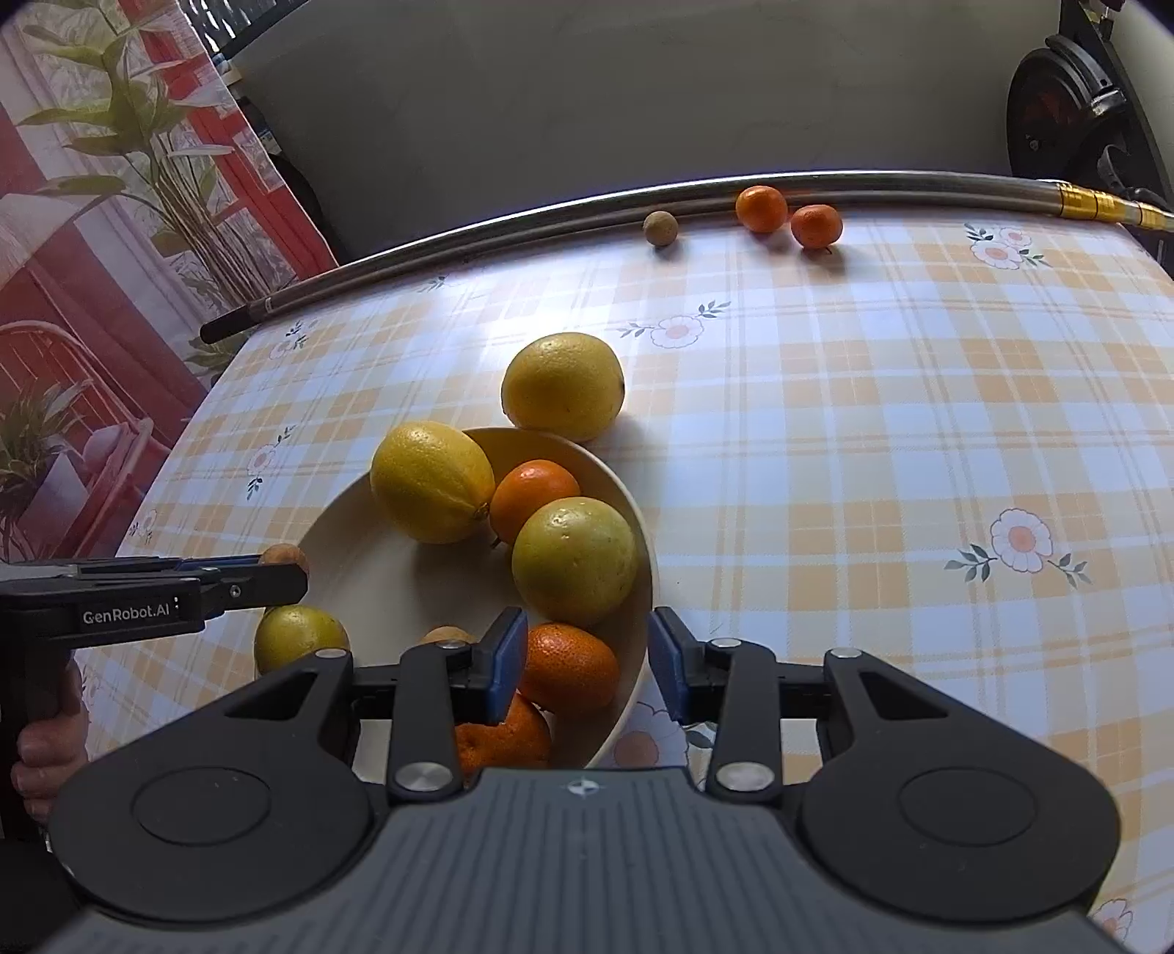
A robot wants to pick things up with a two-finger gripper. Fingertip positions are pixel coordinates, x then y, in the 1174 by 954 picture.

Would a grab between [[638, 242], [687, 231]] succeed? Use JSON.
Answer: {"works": true}

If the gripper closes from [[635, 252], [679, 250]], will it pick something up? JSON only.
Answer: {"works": false, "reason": "misses"}

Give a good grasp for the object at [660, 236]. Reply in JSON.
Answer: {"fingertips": [[634, 243], [692, 230]]}

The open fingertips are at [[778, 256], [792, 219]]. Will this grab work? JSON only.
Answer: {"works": false, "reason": "slips"}

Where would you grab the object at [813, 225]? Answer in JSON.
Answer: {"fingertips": [[766, 241], [867, 238]]}

